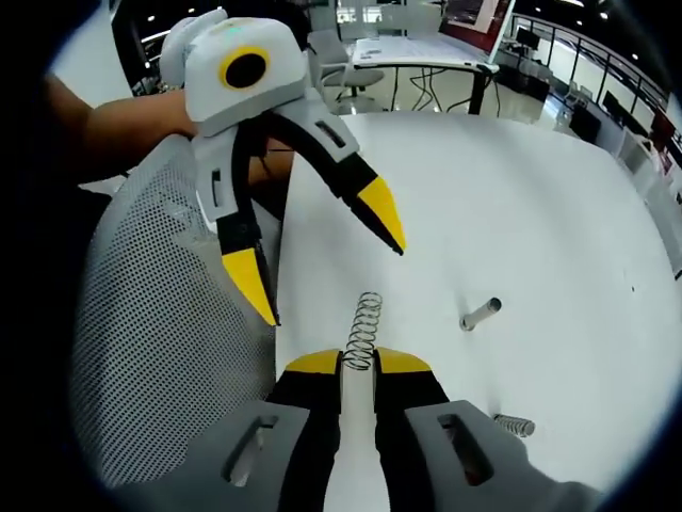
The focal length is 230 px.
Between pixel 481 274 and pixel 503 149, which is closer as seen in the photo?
pixel 481 274

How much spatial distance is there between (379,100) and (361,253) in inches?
92.13

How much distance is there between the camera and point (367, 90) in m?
2.048

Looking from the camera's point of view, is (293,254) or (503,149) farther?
(503,149)

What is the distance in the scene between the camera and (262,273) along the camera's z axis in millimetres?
119

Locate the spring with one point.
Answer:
(366, 318)

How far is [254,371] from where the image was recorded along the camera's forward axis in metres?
0.191

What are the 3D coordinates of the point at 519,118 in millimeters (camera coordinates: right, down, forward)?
(2222, -1743, 1922)

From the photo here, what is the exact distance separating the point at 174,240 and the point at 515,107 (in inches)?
155.34

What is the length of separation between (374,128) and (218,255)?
0.348m

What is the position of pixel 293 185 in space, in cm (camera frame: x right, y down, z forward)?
(-8.2, -9.8, 31.3)

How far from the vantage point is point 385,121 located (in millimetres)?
395

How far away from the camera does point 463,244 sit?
23.5cm

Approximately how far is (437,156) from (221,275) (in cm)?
34.7

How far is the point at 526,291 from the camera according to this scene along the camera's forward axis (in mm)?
195

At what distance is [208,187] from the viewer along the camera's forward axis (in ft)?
0.371

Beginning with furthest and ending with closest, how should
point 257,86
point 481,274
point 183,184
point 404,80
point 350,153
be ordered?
point 404,80
point 481,274
point 183,184
point 350,153
point 257,86

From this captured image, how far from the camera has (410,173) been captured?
0.997 ft
